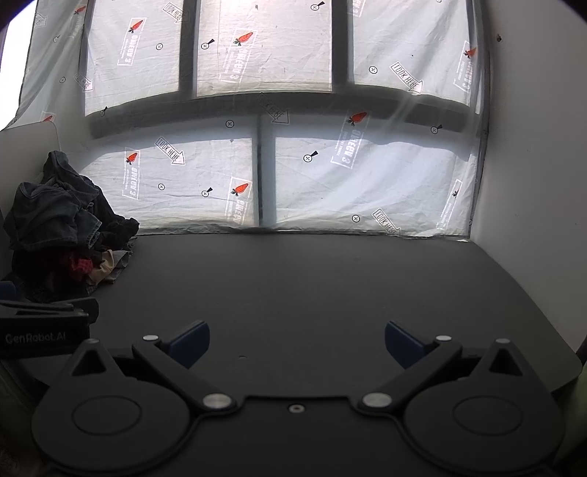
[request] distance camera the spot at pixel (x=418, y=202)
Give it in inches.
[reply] around 39.1 inches
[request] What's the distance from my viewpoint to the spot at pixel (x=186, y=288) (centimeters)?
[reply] around 70.6 centimeters
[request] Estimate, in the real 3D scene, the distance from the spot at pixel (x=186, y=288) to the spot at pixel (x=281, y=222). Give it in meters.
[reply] around 0.459 meters
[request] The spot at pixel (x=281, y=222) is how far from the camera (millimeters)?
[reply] around 1029 millimeters
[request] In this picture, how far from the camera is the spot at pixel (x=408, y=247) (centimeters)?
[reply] around 95.9 centimeters
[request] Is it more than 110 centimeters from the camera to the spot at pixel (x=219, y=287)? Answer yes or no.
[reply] no
